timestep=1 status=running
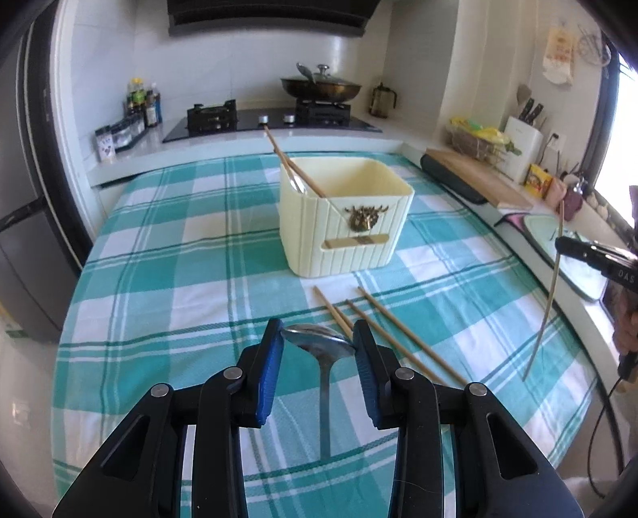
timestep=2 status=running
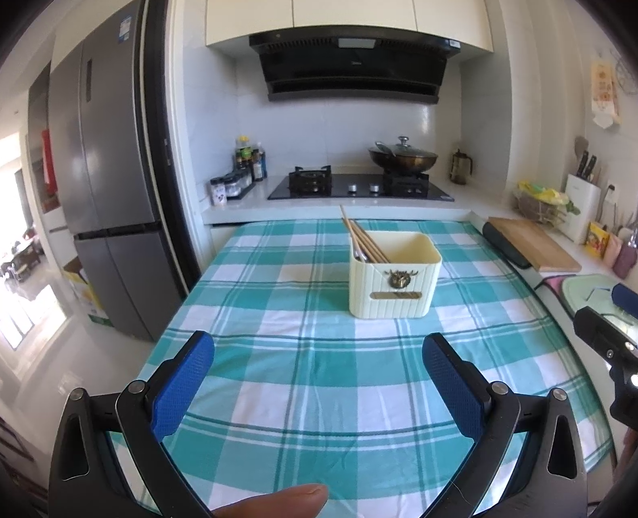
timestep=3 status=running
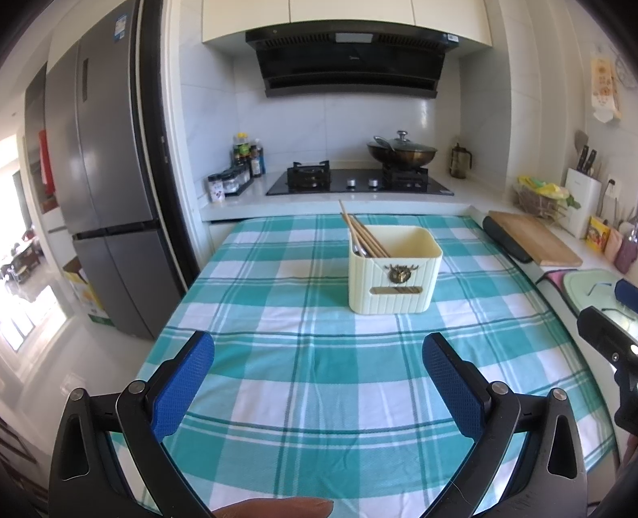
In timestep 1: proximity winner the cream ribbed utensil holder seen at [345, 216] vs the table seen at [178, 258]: cream ribbed utensil holder
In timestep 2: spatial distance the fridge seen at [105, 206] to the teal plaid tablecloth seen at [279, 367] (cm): 109.2
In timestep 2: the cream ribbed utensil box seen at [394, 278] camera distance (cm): 40.1
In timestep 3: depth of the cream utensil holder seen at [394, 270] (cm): 39.3
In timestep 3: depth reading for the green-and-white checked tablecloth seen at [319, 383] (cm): 33.4
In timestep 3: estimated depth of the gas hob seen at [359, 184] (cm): 98.4
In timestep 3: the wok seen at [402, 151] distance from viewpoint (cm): 87.6
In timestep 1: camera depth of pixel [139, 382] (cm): 19.5
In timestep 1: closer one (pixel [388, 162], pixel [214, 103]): pixel [388, 162]
